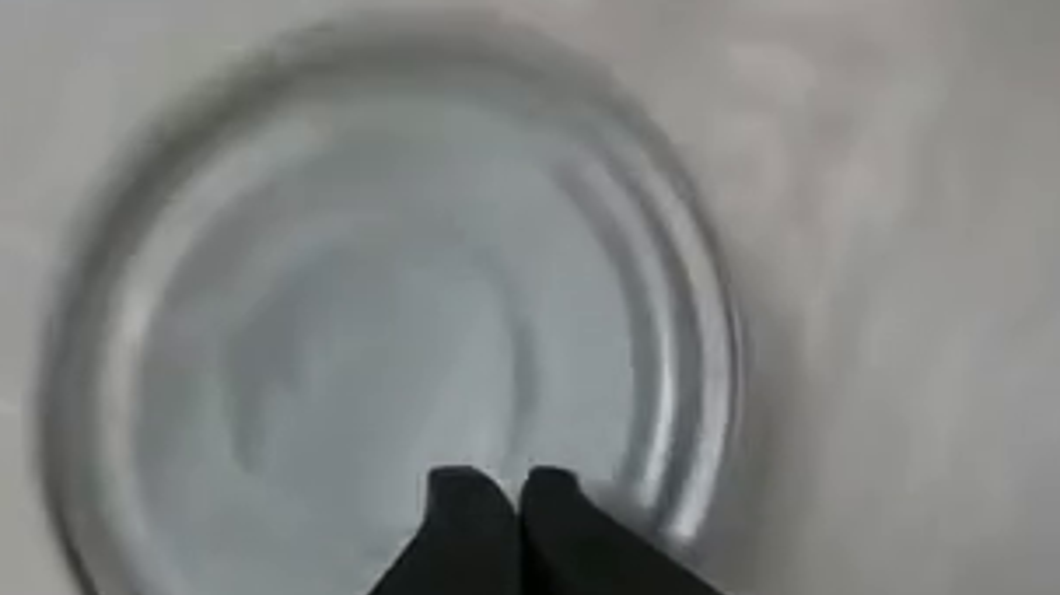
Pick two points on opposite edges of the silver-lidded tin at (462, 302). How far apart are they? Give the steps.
Real size ≈ 10.8 cm
Opposite edges: (44, 470), (701, 208)
Size in pixels = sqrt((701 - 44)^2 + (470 - 208)^2) = 707 px
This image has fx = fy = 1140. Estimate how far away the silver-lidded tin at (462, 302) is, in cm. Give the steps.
Distance from the camera = focal length * real size / size in pixels = 1140 * 10.8 / 707 = 17.4 cm
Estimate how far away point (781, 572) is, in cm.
14.4
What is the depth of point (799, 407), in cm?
14.7
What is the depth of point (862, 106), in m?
0.153
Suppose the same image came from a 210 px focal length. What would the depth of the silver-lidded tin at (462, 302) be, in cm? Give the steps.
Distance from the camera = focal length * real size / size in pixels = 210 * 10.8 / 707 = 3.2 cm
